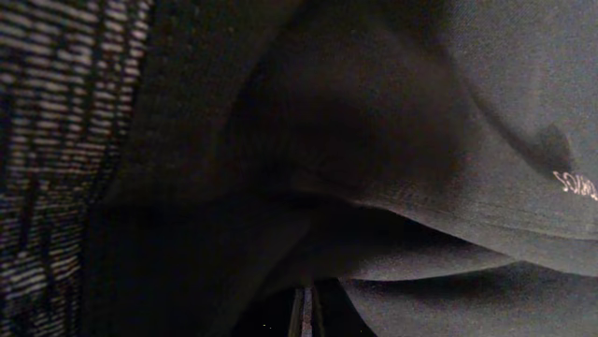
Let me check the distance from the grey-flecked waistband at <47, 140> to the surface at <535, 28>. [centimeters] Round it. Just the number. 14
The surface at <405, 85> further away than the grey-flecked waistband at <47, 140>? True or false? true
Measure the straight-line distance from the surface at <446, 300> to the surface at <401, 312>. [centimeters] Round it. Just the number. 2
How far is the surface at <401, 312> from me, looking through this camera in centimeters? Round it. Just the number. 12
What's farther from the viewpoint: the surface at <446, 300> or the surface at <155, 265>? surface at <446, 300>
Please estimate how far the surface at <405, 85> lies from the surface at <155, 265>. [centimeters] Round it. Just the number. 8
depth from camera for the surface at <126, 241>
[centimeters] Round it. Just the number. 7
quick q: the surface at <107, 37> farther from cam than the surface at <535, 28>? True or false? false
